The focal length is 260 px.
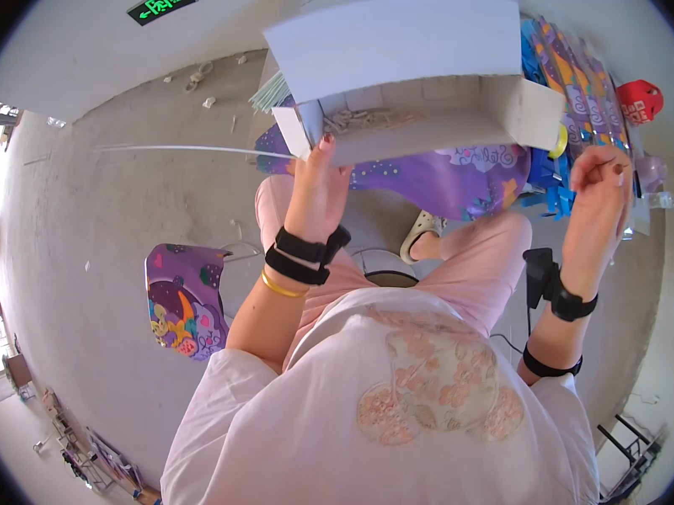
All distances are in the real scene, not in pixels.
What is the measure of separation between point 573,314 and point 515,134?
7.77 inches

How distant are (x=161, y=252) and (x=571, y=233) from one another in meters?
0.882

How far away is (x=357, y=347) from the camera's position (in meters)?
0.200

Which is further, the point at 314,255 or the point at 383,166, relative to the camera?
the point at 383,166

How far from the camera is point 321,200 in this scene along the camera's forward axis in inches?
10.56

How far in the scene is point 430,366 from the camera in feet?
0.624

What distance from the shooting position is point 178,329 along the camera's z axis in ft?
2.133

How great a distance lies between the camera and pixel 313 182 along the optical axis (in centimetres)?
25.0

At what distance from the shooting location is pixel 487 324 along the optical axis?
46.4cm

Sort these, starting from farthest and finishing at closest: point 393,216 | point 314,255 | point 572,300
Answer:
point 393,216 → point 314,255 → point 572,300

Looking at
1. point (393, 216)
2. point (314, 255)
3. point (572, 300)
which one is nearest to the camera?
point (572, 300)

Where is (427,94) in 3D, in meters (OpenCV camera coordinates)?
(0.109, -0.194, 0.260)

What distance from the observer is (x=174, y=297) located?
645mm

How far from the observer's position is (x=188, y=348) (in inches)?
25.58

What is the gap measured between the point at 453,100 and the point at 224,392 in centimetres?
41.0

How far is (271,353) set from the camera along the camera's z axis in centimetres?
30.2

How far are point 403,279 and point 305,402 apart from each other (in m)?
0.476

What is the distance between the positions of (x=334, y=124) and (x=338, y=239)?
14.8cm

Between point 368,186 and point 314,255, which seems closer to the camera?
point 314,255

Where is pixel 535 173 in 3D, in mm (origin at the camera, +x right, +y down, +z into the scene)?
(501, -203, 492)

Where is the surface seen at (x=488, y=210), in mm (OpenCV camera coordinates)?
(363, -103, 541)

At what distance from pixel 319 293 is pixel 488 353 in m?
0.338
